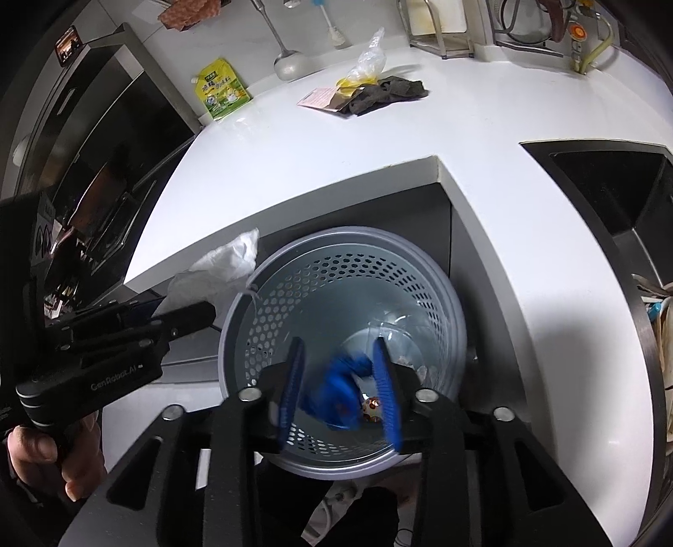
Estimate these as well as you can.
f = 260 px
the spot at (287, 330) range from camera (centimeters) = 38
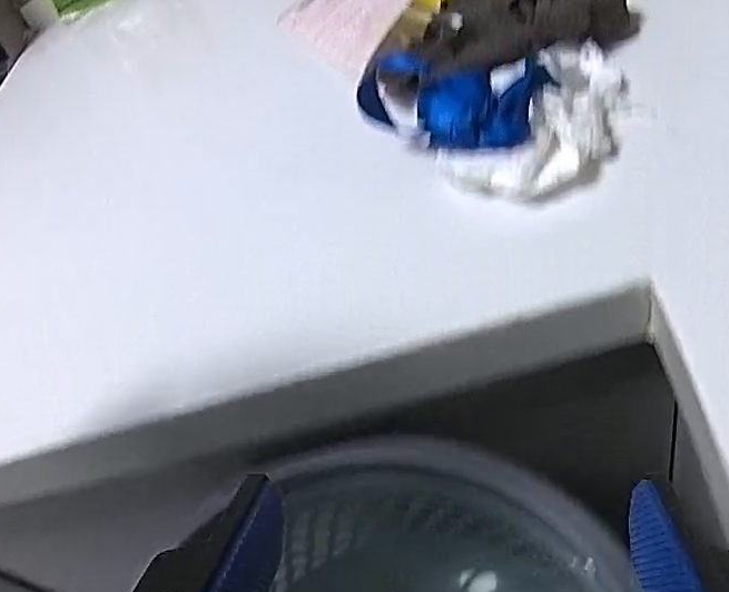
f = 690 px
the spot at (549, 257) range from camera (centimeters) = 25
